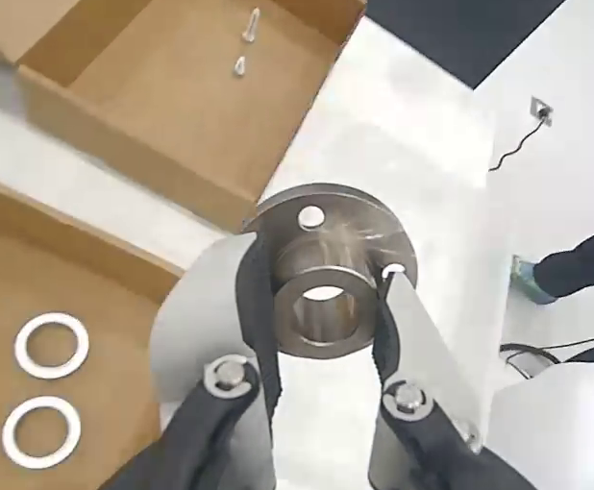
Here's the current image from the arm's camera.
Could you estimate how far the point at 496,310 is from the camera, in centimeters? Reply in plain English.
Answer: Looking through the camera, the point at 496,310 is about 41.6 cm away.
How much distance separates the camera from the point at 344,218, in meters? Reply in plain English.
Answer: From the viewpoint of this photo, the point at 344,218 is 0.119 m away.
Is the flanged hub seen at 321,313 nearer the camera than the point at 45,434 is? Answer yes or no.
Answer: Yes.
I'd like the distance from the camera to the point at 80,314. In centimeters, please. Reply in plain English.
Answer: Along the camera's viewing axis, the point at 80,314 is 37.1 cm out.
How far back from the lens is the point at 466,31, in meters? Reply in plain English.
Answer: The depth of the point at 466,31 is 1.181 m.
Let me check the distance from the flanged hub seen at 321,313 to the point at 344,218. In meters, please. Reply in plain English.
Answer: The flanged hub seen at 321,313 and the point at 344,218 sit about 0.029 m from each other.
